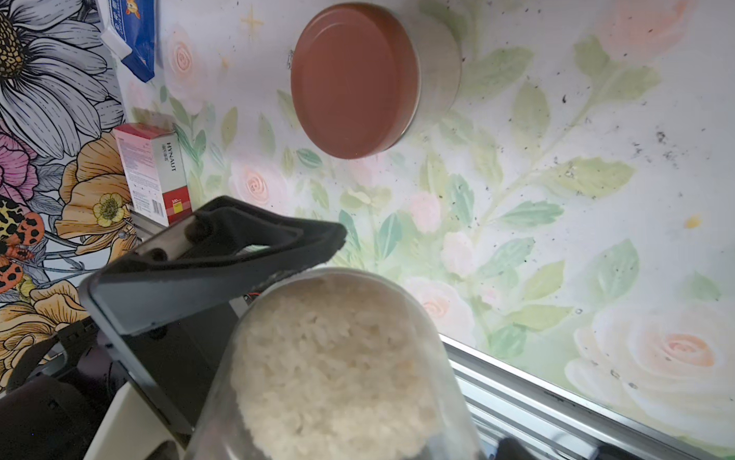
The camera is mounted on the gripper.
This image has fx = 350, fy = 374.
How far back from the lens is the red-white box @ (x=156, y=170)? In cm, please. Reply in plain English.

Looks like 48.4 cm.

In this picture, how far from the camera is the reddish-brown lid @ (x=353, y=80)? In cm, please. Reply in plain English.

21.3 cm from the camera.

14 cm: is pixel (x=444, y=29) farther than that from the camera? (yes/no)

yes

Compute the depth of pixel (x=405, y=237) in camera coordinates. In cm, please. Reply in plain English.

Depth: 37.4 cm.

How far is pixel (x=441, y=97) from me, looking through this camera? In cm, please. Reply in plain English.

Approximately 26.8 cm.

